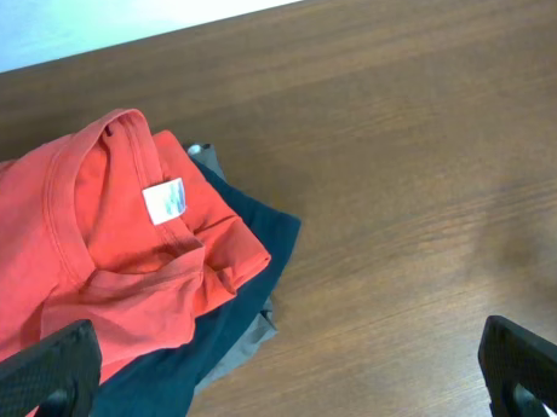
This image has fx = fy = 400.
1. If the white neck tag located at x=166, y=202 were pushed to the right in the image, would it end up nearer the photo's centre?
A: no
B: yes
B
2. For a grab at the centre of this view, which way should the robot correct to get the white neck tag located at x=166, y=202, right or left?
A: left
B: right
A
